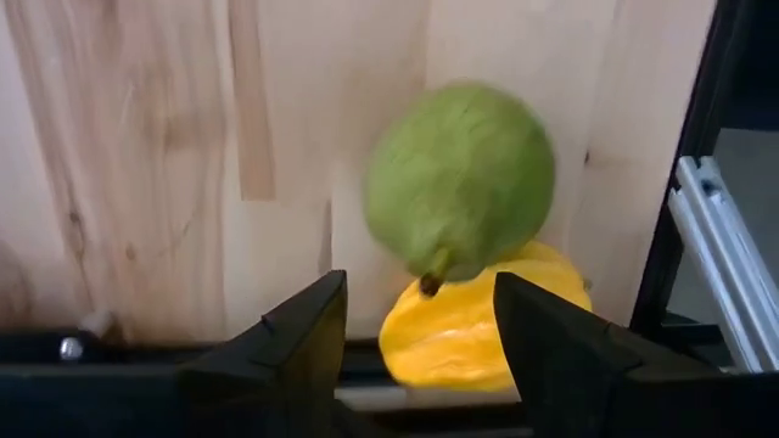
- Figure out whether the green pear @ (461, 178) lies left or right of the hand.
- right
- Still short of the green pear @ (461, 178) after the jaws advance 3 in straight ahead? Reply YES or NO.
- NO
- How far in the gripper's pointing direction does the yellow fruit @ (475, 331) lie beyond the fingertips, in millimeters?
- 60 mm
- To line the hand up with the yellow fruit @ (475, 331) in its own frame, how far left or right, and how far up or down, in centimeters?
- 2.9 cm right, 5.6 cm down
